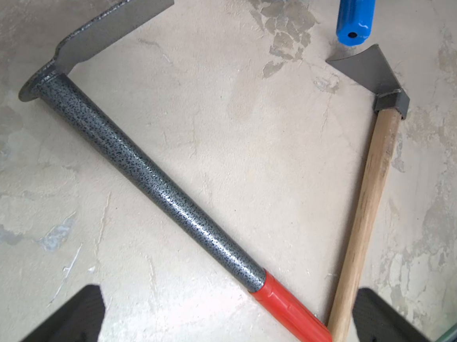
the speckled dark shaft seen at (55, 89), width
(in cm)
Roughly 2.0 cm.
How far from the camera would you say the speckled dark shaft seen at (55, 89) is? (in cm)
Looks like 17.0 cm.
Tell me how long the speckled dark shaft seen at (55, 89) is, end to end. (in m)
Around 0.222 m, longest side.
